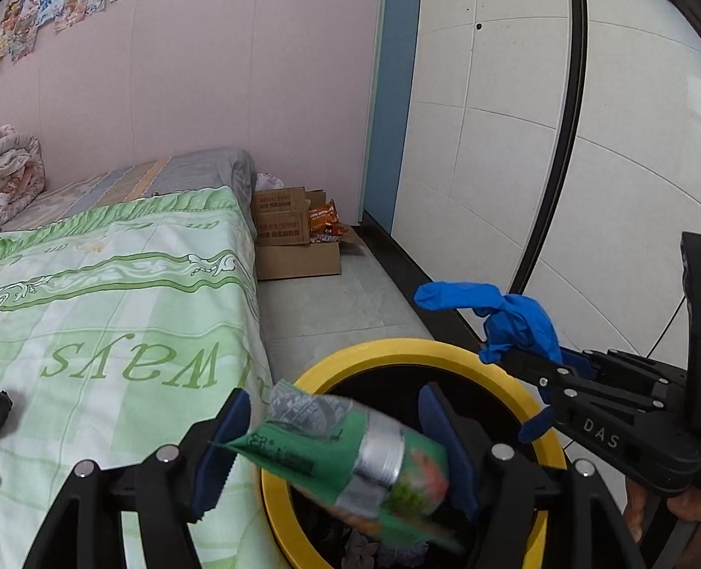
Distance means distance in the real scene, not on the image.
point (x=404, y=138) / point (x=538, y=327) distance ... 121.6 centimeters.
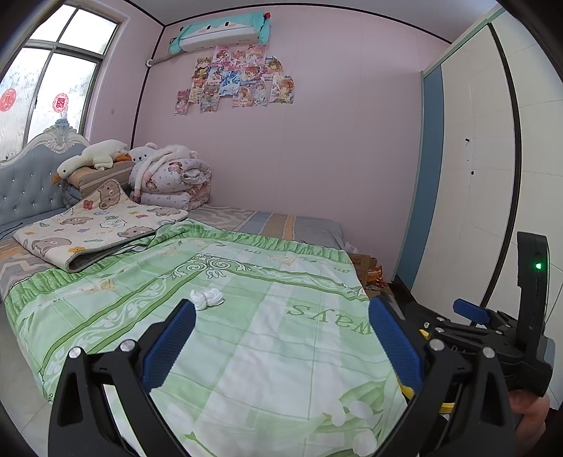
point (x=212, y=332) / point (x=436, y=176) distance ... 164.3 centimeters.
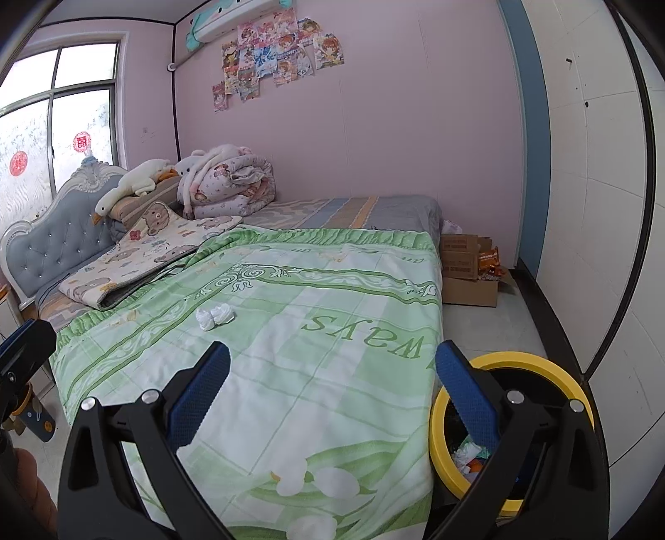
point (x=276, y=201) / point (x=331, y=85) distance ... 99.1 centimeters.
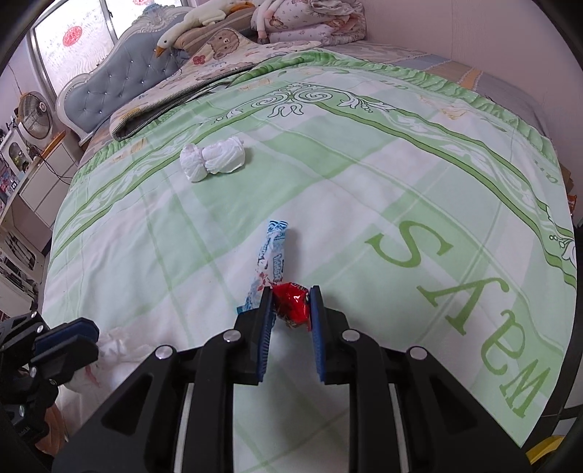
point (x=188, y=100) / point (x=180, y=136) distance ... 29.6 centimeters.
